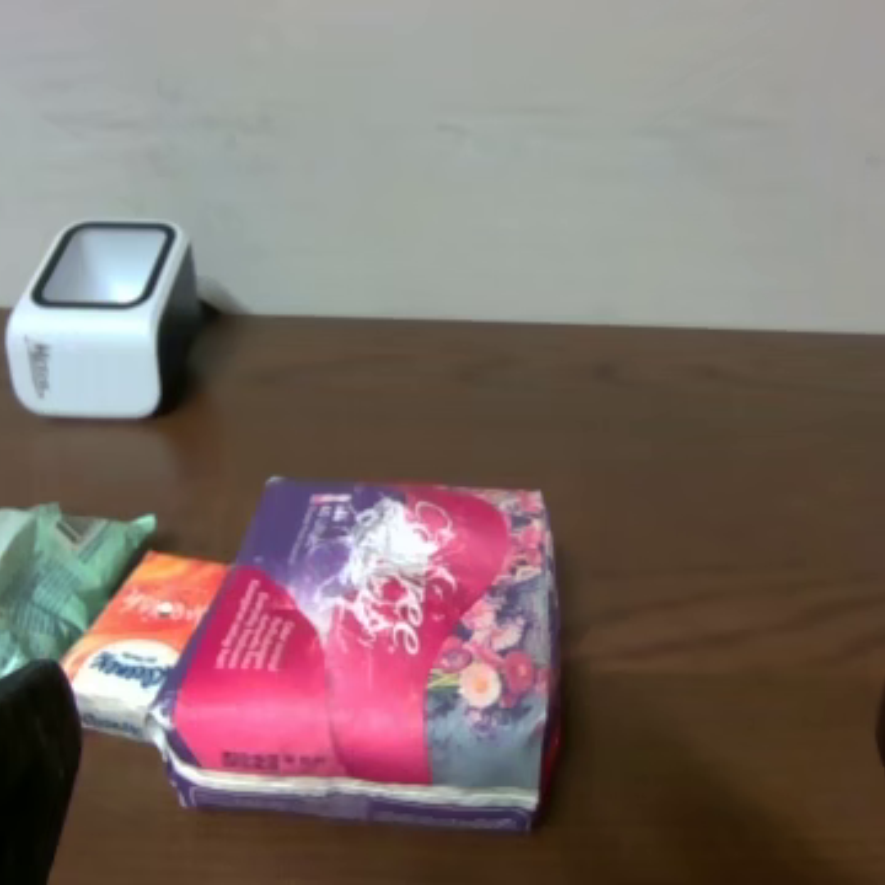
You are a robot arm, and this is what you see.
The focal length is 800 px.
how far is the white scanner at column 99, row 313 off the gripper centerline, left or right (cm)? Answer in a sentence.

The left/right gap between the gripper fingers and the white scanner at column 99, row 313 measures 20.6cm to the left.

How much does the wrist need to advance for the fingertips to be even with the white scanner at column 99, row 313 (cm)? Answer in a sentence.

Depth-wise, along the approach, the white scanner at column 99, row 313 lies in front of the fingers by 35.9cm.

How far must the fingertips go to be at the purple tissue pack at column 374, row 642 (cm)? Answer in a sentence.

The gap between the jaw tips and the purple tissue pack at column 374, row 642 is about 15.4cm.

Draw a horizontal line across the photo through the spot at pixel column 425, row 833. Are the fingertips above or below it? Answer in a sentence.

In the photo, the fingertips are above the spot at pixel column 425, row 833.

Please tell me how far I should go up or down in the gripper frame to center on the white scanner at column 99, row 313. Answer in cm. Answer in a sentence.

The TCP, moving up or down in the gripper's frame to center on the white scanner at column 99, row 313, needs to go 4.9cm down.

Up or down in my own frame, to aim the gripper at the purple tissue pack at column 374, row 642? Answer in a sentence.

To aim directly at the purple tissue pack at column 374, row 642, the end effector must shift, in its own frame, down.

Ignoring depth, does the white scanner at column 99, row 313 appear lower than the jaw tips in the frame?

No.

